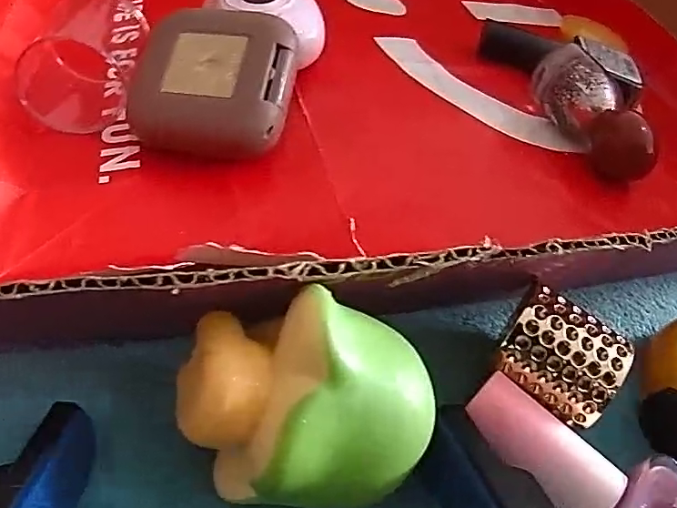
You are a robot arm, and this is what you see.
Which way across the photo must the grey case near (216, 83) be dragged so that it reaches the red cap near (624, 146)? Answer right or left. right
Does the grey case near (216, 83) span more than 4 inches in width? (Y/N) N
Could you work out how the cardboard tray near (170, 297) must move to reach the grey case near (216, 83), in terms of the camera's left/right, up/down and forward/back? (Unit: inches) 0.1 inches to the right, 2.3 inches up, 2.4 inches forward
